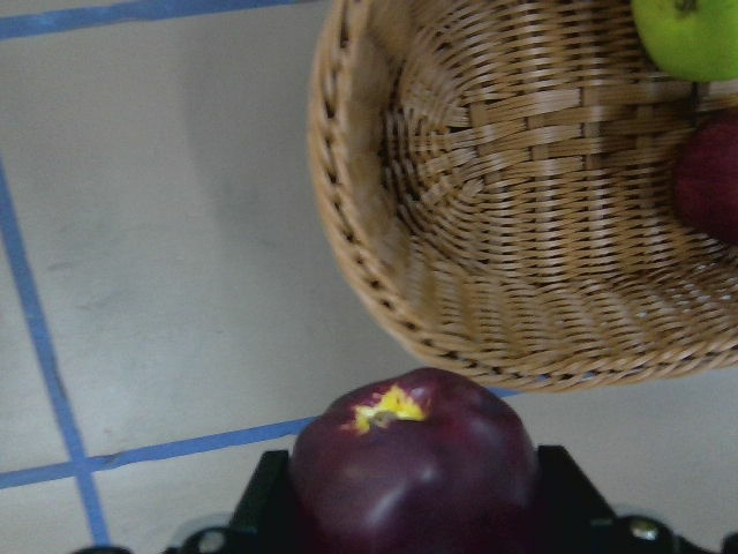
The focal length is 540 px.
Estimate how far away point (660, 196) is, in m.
0.31
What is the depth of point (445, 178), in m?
0.29
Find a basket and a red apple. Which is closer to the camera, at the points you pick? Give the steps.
Basket: at (492, 141), depth ≈ 29.0 cm
Red apple: at (416, 464), depth ≈ 13.4 cm
Compare the depths: 13.4 < 29.0
Answer: red apple
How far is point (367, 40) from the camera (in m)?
0.22
